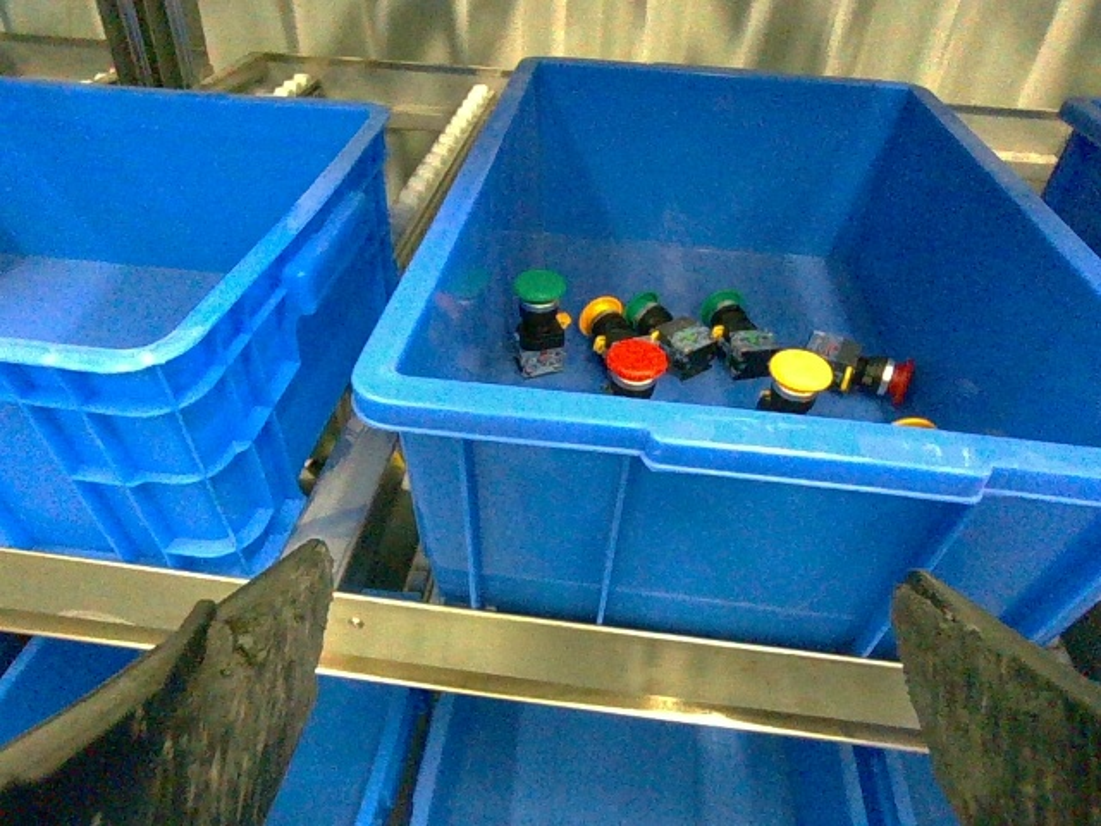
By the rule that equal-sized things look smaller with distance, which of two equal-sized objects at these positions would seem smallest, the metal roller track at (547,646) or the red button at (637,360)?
The red button.
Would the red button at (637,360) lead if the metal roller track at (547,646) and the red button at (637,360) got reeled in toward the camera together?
No.
